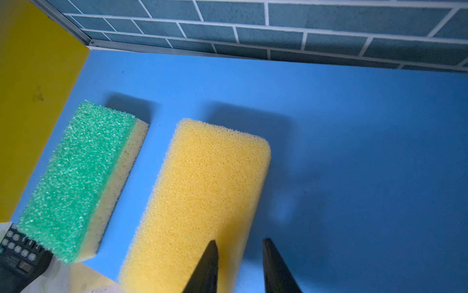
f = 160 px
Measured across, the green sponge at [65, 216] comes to 70 millimetres.
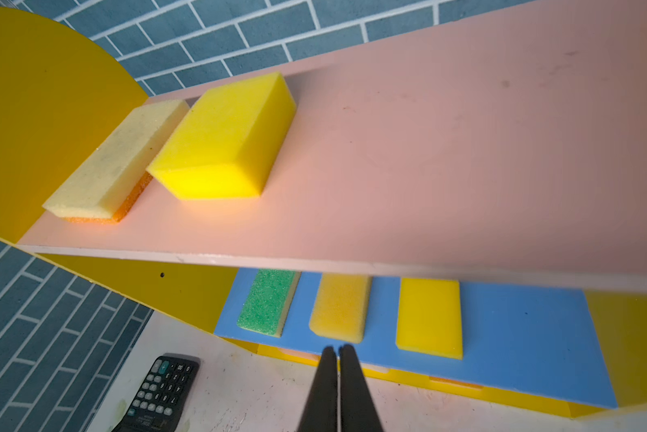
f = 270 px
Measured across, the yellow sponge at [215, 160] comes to 102 millimetres.
